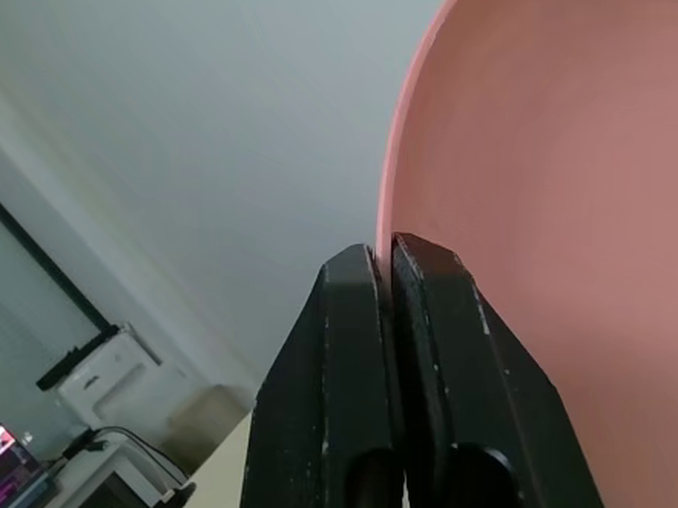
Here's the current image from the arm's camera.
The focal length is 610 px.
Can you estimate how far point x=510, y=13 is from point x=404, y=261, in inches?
2.6 in.
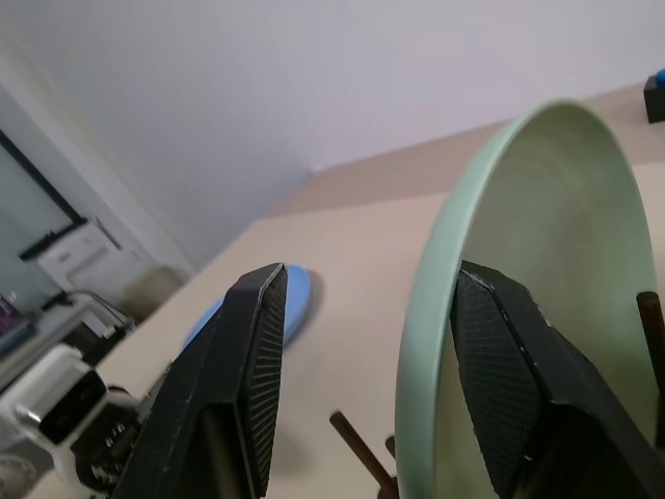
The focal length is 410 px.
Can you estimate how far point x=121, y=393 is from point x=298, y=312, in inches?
8.4 in.
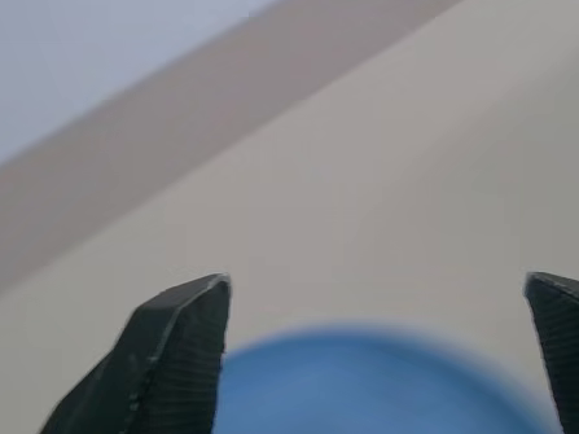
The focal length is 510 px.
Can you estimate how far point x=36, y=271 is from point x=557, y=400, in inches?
13.7 in.
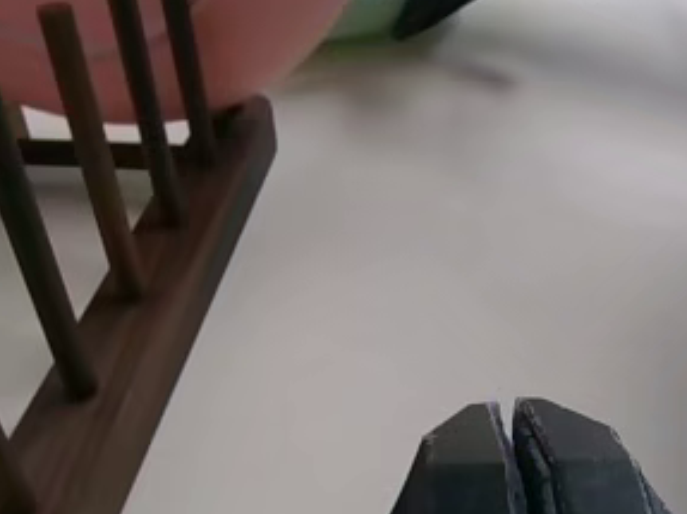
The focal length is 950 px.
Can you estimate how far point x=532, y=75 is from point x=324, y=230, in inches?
5.7 in.
